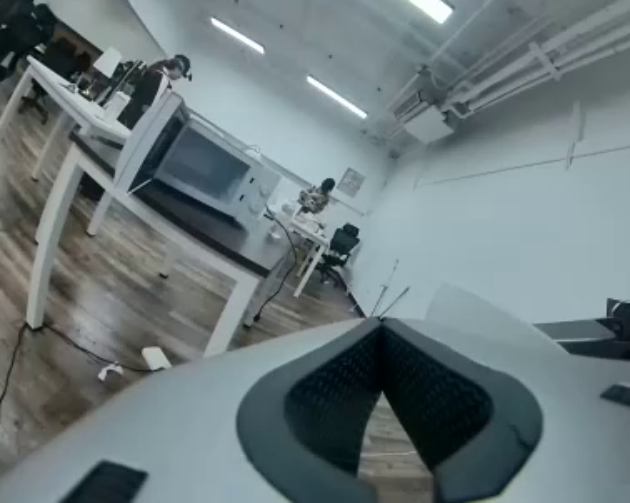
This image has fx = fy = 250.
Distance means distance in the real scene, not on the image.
Q1. What's the straight distance from the spot at (349, 260) over to the spot at (450, 55)? Roughly is fine. Tell me briefly.
A1. Approximately 3.9 m.

Q2. Which has the larger distance to the camera, the spot at (365, 222) or the spot at (450, 55)? Answer in a sentence.
A2. The more distant is the spot at (365, 222).

Q3. please estimate depth for the spot at (419, 315)
Roughly is fine. Answer in a sentence.
A3. It's about 2.3 m away.

